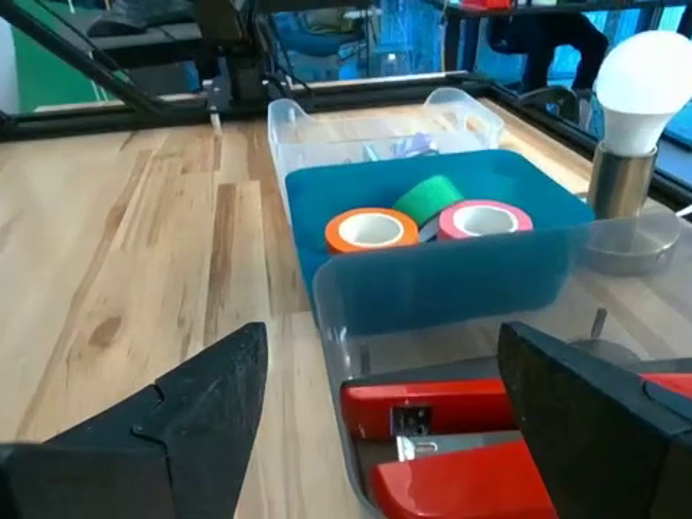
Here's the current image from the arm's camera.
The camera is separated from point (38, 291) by 0.35 m.
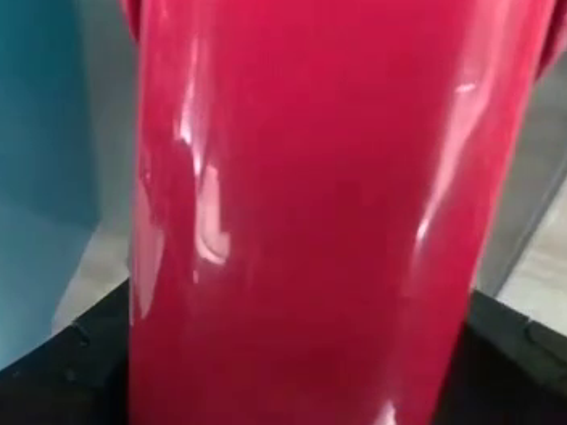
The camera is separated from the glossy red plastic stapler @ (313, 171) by 0.06 m.
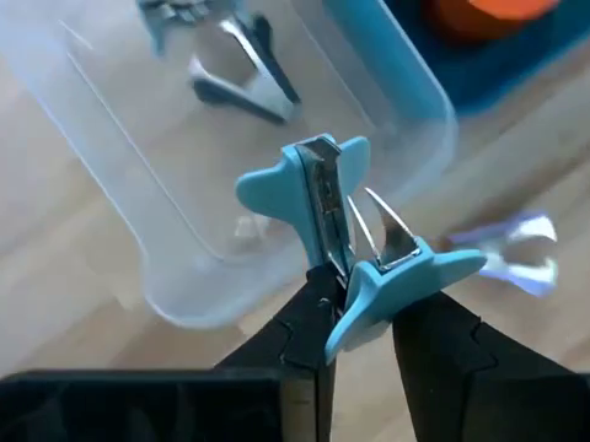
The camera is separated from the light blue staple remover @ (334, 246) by 0.10 m.
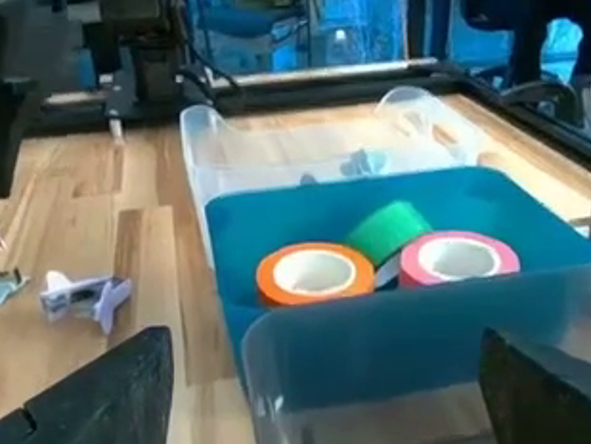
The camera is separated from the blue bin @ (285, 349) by 0.25 m.
